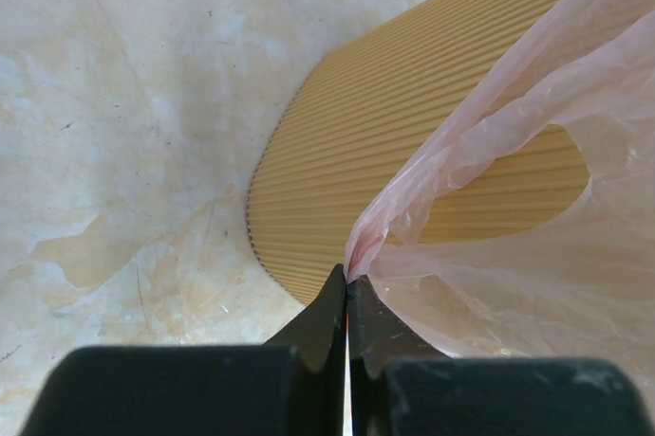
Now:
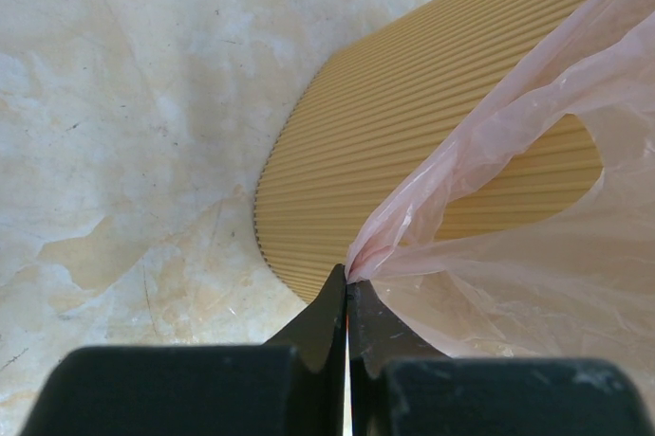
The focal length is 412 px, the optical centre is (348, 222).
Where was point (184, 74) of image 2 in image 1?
[177, 74]
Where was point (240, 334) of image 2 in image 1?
[233, 332]
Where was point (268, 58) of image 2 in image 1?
[261, 59]
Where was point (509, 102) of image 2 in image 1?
[494, 103]
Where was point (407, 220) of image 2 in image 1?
[396, 216]
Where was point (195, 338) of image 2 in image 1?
[188, 336]
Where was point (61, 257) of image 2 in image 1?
[54, 255]
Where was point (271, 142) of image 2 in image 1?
[264, 142]
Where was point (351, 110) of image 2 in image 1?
[342, 110]
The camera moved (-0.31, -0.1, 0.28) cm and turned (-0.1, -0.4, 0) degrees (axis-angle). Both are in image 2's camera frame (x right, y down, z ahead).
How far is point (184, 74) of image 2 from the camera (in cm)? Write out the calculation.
Match in image 1: (177, 74)
Lens distortion: small
Corrected for the turn = (177, 74) rotated by (0.1, 0.4, 0) degrees = (180, 74)
Disparity in x = 180 − 184 = -4 px, too small to triangulate
Estimated depth ≈ 21.3 cm
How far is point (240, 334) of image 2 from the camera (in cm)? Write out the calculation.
Match in image 1: (233, 332)
Lens distortion: small
Corrected for the turn = (233, 332) rotated by (0.1, 0.4, 0) degrees = (236, 331)
Disparity in x = 236 − 240 = -4 px, too small to triangulate
Estimated depth ≈ 23.5 cm
